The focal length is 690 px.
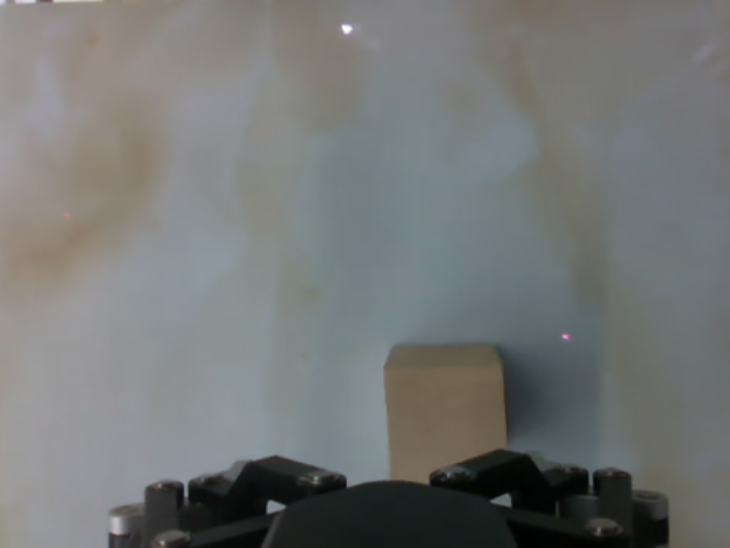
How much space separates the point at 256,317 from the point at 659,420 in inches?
9.31

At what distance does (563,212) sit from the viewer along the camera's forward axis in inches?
14.96

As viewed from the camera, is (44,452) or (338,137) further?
(44,452)

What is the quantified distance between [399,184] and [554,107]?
96mm

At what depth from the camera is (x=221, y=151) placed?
39.6 centimetres

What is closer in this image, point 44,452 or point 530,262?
point 530,262

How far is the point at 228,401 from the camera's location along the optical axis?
40.4 cm

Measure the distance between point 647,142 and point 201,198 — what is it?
0.829ft

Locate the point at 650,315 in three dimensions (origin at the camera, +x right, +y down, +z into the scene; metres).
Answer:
(0.160, 0.023, 0.379)

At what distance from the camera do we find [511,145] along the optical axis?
0.381 m

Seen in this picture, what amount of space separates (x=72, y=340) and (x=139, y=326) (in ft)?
0.132

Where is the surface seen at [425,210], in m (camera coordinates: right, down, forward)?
(0.034, -0.036, 0.387)

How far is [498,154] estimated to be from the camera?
382mm

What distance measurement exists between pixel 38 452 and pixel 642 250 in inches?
14.48

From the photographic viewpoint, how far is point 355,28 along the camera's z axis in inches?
15.18

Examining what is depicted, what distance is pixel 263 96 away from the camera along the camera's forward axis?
392 mm

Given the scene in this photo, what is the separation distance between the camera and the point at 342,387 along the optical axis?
1.304 feet

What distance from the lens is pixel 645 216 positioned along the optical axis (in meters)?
0.376

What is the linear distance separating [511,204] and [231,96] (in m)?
0.170

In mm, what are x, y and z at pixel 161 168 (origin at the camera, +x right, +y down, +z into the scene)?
(-116, -61, 400)

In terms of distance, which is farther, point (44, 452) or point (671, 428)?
point (44, 452)
